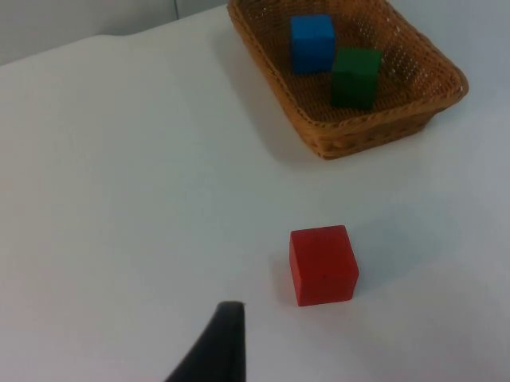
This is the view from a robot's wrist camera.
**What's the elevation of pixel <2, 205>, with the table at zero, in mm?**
0

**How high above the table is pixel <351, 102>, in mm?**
22

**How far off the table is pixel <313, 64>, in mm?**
25

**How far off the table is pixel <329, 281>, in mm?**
40

